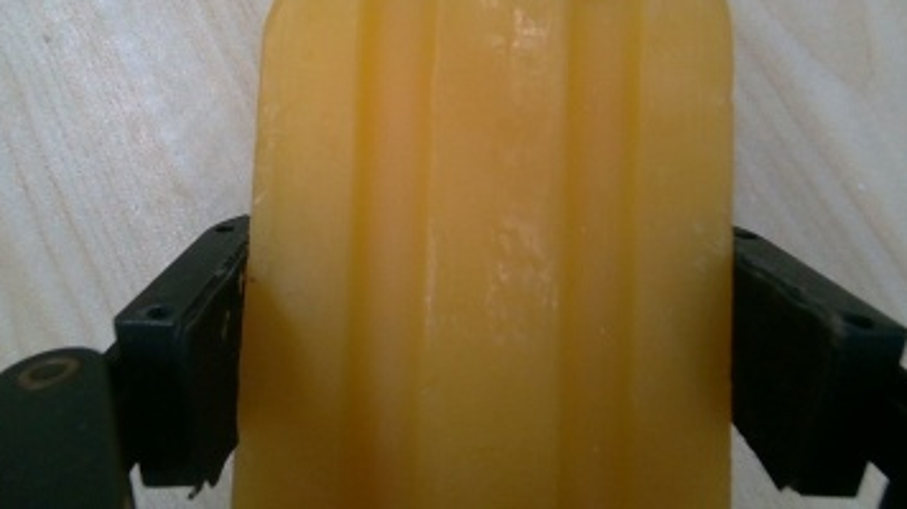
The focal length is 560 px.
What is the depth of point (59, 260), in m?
0.110
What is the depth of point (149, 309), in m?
0.066
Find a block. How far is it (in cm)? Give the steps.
Position in the image: (492, 128)
Endpoints: (250, 233), (729, 238)
Size in the image = √((729 - 250)² + (238 - 233)²) = 479 px
Physical size ≈ 6.6 cm
Distance from the camera = focal length · physical size / size in the image = 560 · 6.6 / 479 = 7.7 cm
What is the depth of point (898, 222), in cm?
11.6
